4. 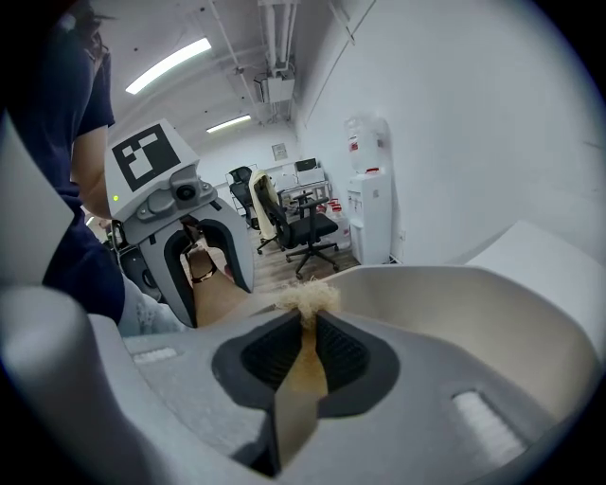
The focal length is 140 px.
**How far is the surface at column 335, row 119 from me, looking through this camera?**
5.0 feet

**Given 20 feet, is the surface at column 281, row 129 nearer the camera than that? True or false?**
True

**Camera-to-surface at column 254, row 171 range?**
3.7 feet

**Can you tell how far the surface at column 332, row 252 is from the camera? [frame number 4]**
5.8 feet

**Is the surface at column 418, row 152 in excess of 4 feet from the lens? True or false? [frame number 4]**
False

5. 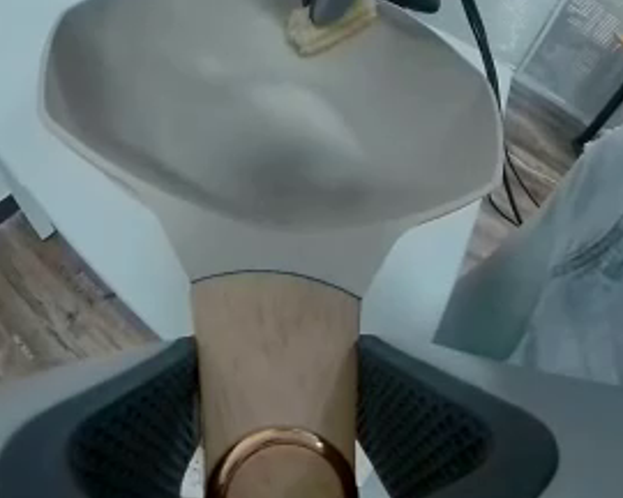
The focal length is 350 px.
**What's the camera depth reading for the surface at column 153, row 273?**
0.7 feet

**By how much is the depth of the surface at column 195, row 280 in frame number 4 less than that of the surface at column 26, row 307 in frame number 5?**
2.2 feet

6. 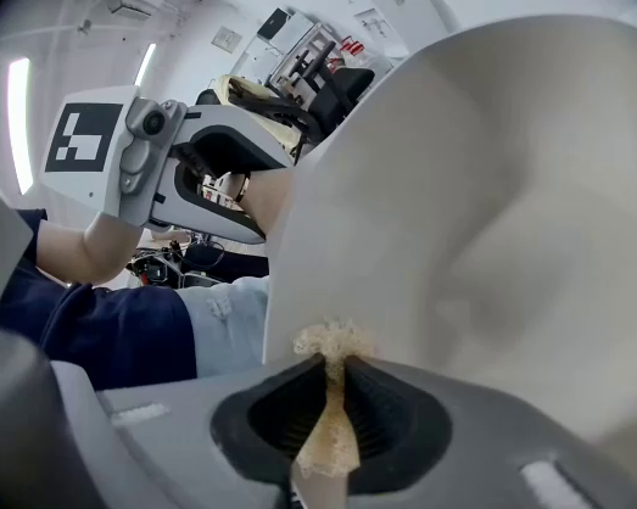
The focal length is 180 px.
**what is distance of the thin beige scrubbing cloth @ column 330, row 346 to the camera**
0.4 feet

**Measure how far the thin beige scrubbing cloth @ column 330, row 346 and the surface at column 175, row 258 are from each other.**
4.0 feet

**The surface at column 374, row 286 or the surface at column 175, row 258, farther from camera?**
The surface at column 175, row 258

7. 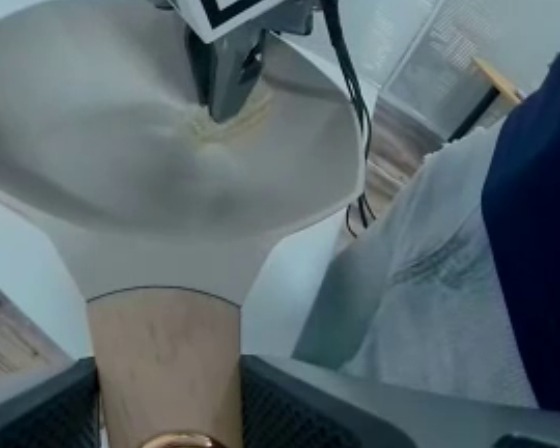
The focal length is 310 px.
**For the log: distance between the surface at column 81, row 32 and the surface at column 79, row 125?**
0.3 feet

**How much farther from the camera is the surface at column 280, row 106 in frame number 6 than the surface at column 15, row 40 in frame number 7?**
2.6 feet

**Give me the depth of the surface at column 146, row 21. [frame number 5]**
0.7 feet

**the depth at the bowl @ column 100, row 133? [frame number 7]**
0.8 feet

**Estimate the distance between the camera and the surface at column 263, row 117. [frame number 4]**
11.7 feet

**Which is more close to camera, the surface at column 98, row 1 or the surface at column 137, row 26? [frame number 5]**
The surface at column 98, row 1

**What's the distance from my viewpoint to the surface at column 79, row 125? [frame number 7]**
0.8 feet

